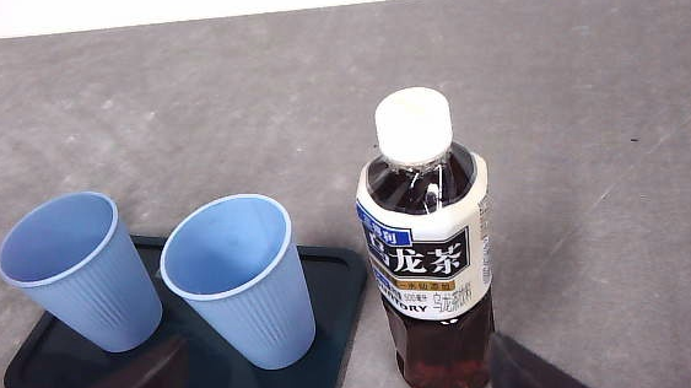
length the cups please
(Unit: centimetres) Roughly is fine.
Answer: 12 cm
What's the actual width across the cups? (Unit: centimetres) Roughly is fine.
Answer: 8 cm
